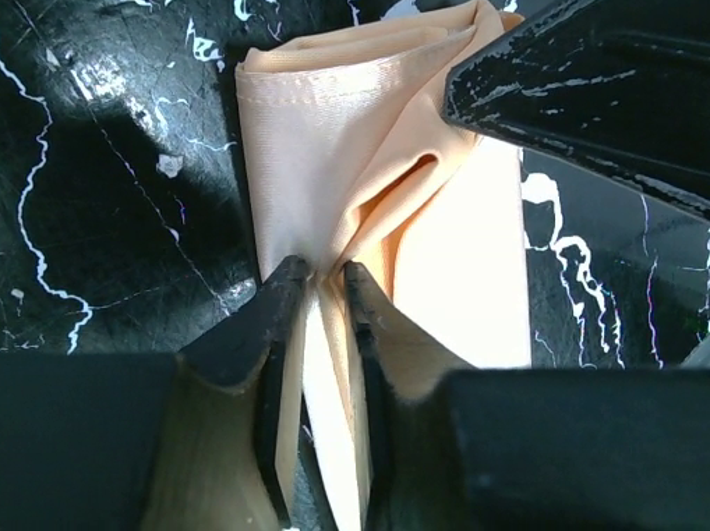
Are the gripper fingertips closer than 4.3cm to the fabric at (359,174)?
yes
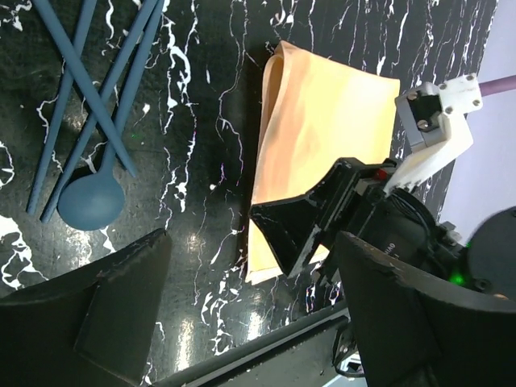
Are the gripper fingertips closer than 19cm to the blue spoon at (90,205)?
yes
